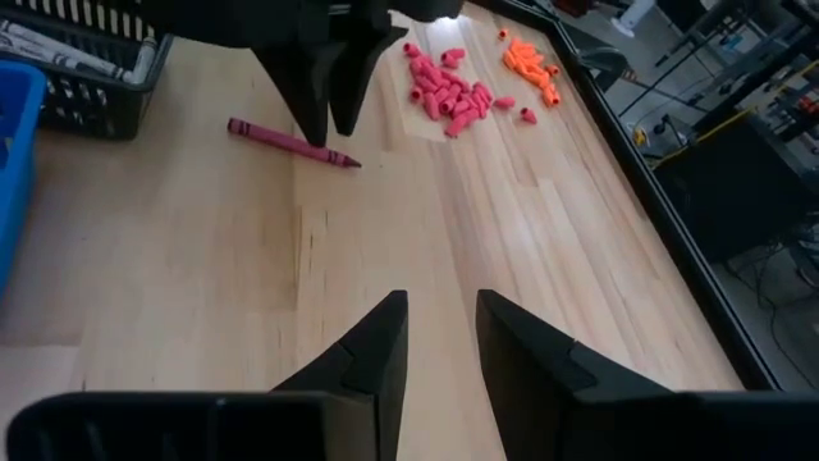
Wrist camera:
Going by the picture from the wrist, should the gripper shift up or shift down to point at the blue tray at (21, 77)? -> Up
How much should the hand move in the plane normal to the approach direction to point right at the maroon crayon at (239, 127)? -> Left 12.2 cm and up 2.4 cm
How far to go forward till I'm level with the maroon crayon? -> Around 18.4 cm
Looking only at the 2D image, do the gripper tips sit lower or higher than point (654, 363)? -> Higher
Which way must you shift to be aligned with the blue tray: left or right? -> Left
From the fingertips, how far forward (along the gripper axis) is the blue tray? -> Around 8.9 cm
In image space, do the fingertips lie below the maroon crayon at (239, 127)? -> Yes
